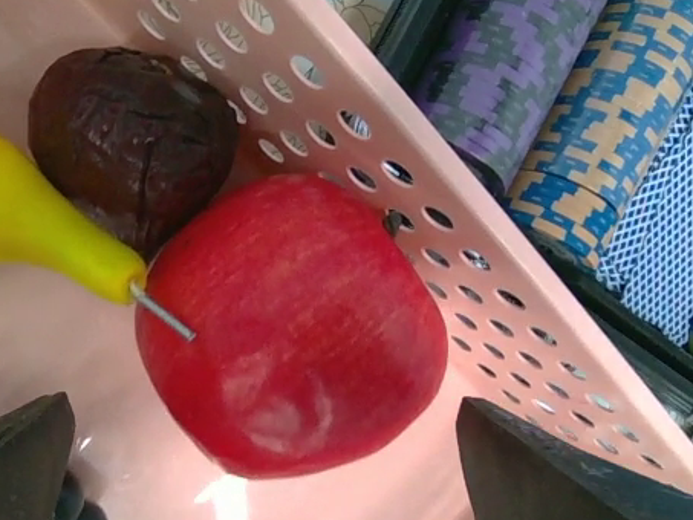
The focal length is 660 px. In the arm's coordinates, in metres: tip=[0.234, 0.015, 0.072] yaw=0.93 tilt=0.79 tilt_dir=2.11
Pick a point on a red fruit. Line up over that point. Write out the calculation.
Red fruit: at (306, 375)
Going straight down, the gripper lands at: (254, 407)
Gap right in the image ≈ 0.012 m
Gap up in the image ≈ 0.008 m
Image right, in the arm's axes = (cos(yaw), sin(yaw)) = (cos(0.93), sin(0.93)) = (0.598, 0.802)
Image up, in the arm's axes = (-sin(yaw), cos(yaw)) = (-0.802, 0.598)
Move = gap right · image right + gap up · image up = 0.012 · (0.598, 0.802) + 0.008 · (-0.802, 0.598) = (0.001, 0.014) m
Goal = tip + move = (0.234, 0.015) + (0.001, 0.014) = (0.235, 0.029) m
Length of the move = √(0.001² + 0.014²) = 0.014 m
Lined up before the move (within 0.02 m)? 0.014 < 0.02, so yes
